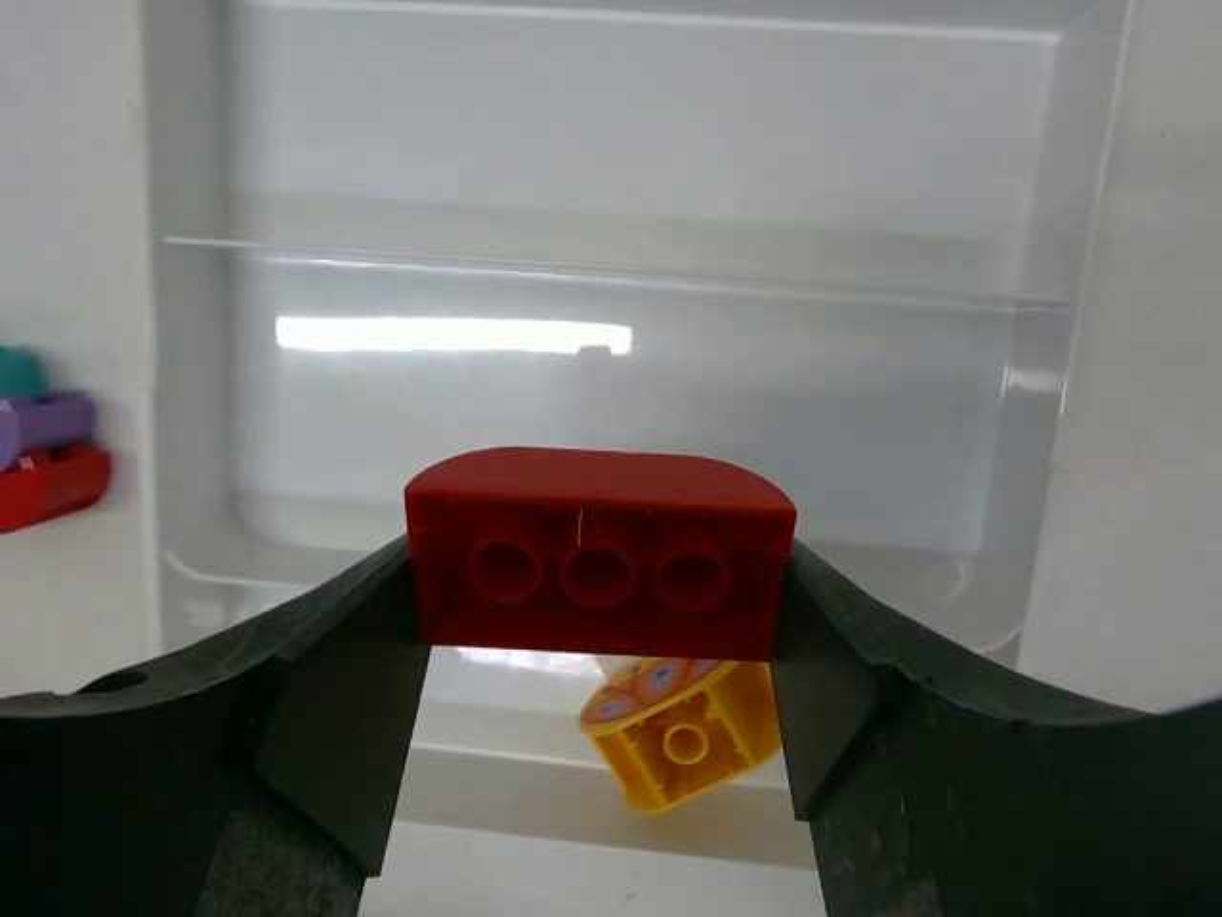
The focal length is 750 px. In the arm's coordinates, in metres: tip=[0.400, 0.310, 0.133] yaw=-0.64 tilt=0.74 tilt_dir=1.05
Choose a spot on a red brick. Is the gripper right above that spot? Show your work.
Red brick: at (598, 545)
Where the gripper would land: (598, 549)
Offset right in the image ≈ 0.005 m
Offset up in the image ≈ 0.009 m
Image right, in the arm's axes = (cos(yaw), sin(yaw)) = (cos(-0.64), sin(-0.64)) = (0.802, -0.597)
Image up, in the arm's axes = (-sin(yaw), cos(yaw)) = (0.597, 0.802)
Move = offset right × image right + offset up × image up = 0.005 × (0.802, -0.597) + 0.009 × (0.597, 0.802) = (0.009, 0.004) m
Target = tip + move = (0.400, 0.310) + (0.009, 0.004) = (0.409, 0.314) m
Distance to move = √(0.009² + 0.004²) = 0.010 m
Lined up (within 0.02 m)? 0.010 < 0.02, so yes
